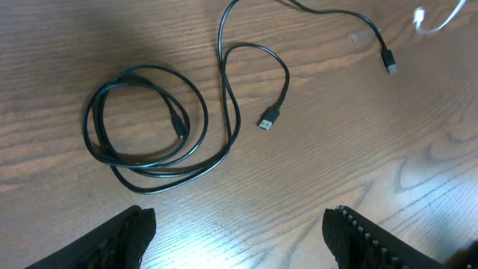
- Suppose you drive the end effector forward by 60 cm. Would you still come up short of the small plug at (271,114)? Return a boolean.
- False
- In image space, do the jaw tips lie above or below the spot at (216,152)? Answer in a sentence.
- In the photo, the jaw tips are below the spot at (216,152).
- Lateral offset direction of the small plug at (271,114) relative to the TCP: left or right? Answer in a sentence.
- To grasp the small plug at (271,114), the jaws have to slide right.
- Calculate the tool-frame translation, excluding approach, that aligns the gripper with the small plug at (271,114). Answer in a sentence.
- To line the gripper up with the small plug at (271,114) in its own frame, it should move 4.0 cm to the right and 4.5 cm down.
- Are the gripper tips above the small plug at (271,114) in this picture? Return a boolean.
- False.
